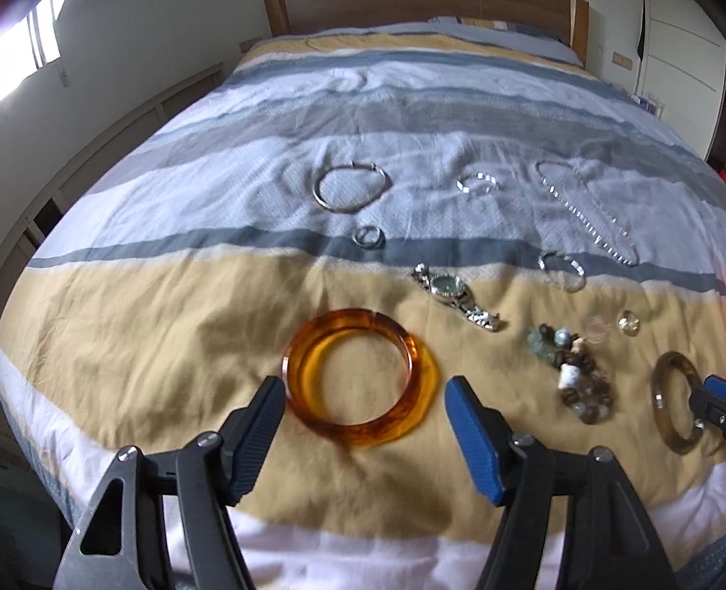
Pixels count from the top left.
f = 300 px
camera range to the watch at [450, 288] (meters): 0.182
the surface at [344, 362] vs the surface at [526, 435] nearer: surface at [526, 435]
camera-to-striped bedspread at [419, 121] distance (meters): 0.335
sensor-to-surface at [300, 334] distance (meters): 0.166
closer: the surface at [159, 112] or the surface at [362, 118]: surface at [362, 118]
the surface at [452, 333] vs the surface at [208, 136] farther: surface at [208, 136]
3D dist the striped bedspread at [419, 121] to the surface at [344, 362] (meters): 0.327
